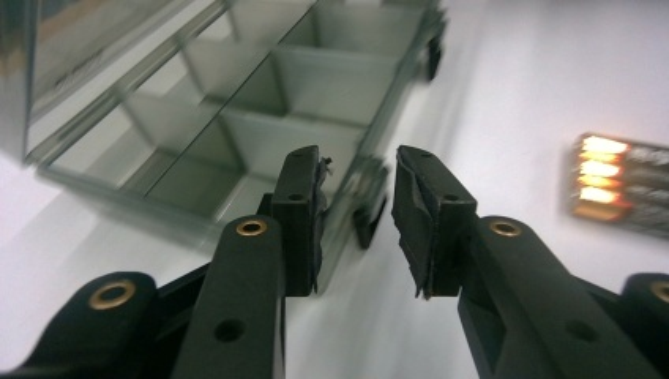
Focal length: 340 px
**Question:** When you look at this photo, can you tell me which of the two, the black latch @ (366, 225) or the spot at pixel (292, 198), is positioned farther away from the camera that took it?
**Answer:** the black latch @ (366, 225)

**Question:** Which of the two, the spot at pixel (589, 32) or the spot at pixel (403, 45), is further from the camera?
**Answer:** the spot at pixel (589, 32)

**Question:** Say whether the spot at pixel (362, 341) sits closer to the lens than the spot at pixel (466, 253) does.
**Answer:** no

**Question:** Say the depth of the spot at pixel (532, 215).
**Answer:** 5.7 inches

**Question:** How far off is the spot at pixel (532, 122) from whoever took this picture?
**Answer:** 7.1 inches

